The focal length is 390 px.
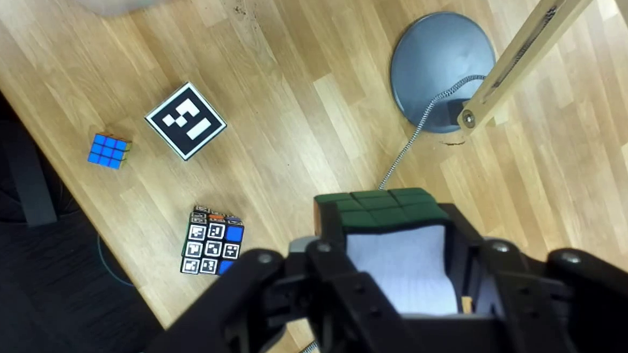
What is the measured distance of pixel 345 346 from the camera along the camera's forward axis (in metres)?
0.09

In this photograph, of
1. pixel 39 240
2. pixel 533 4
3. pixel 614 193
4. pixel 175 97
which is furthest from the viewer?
pixel 39 240

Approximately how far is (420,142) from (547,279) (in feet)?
1.33

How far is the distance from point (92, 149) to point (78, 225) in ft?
2.77

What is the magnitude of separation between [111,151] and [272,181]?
6.75 inches

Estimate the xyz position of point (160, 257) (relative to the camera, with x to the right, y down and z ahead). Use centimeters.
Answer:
(-17.5, 9.3, 45.0)

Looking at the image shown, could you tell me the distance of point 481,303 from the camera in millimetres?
117

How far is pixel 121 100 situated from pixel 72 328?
3.353ft

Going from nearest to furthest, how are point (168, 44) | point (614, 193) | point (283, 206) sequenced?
point (168, 44), point (283, 206), point (614, 193)

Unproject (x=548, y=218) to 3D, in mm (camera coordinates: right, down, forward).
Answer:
(347, 62, 579)

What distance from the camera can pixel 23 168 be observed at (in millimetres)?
989

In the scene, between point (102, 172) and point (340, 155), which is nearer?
point (102, 172)

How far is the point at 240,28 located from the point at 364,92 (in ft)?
0.52

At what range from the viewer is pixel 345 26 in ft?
1.51

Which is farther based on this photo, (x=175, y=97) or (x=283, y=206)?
(x=283, y=206)

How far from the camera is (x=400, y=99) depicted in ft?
1.59

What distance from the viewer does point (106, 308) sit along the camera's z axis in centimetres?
115.9

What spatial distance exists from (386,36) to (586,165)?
0.37 metres

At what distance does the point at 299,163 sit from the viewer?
472 millimetres

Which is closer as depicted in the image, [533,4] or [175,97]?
[175,97]

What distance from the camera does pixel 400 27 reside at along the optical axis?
478mm

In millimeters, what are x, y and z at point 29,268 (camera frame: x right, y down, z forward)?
(-778, 253, 1086)

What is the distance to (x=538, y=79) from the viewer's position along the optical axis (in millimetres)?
535
